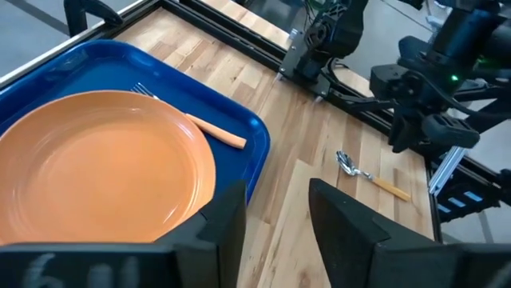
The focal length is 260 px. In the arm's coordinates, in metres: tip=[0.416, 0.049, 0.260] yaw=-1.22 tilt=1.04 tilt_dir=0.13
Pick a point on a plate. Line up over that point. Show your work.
Plate: at (104, 167)
Going straight down, the gripper lands: below the image
Offset right in the image ≈ -0.137 m
Offset up in the image ≈ 0.136 m
Image right, in the arm's axes = (cos(yaw), sin(yaw)) = (cos(-1.22), sin(-1.22)) = (0.344, -0.939)
Image up, in the arm's axes = (-sin(yaw), cos(yaw)) = (0.939, 0.344)
Move = offset right × image right + offset up × image up = -0.137 × (0.344, -0.939) + 0.136 × (0.939, 0.344) = (0.081, 0.175) m
Goal = tip + move = (0.416, 0.049) + (0.081, 0.175) = (0.497, 0.224) m
Length of the move = √(0.081² + 0.175²) = 0.193 m
Lined up already (within 0.02 m)? 0.193 ≥ 0.02, so no
